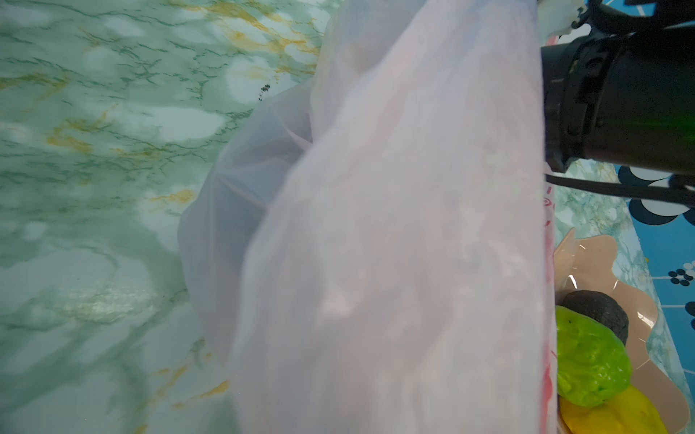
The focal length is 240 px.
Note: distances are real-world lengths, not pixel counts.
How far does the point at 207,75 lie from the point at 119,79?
0.05 meters

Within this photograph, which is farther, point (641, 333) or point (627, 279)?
point (627, 279)

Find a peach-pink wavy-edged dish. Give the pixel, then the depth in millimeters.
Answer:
[597, 259], 293 millimeters

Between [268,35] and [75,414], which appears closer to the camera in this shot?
[75,414]

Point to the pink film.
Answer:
[395, 225]

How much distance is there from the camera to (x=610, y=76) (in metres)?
0.11

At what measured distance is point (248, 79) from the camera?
0.611ft

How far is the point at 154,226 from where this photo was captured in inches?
5.38

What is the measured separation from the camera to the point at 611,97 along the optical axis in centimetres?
11.2

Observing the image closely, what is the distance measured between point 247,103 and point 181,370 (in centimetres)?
16.0

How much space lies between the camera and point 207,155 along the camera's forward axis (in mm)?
159

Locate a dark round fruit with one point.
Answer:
(597, 312)

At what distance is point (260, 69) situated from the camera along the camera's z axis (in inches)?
7.62

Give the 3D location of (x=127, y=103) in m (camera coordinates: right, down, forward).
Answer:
(-0.139, -0.055, 0.145)

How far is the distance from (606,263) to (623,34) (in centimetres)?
28.5

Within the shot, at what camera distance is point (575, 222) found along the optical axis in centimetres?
41.7

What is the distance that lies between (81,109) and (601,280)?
503 millimetres

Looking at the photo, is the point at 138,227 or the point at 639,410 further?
the point at 639,410

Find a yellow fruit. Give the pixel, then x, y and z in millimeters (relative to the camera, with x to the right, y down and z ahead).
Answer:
(616, 413), at (214, 168, 205)

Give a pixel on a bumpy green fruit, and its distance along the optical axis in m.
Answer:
[590,361], 0.208 m

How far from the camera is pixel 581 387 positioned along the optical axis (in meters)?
0.21

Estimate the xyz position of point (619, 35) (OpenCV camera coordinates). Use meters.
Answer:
(0.127, -0.077, 0.119)
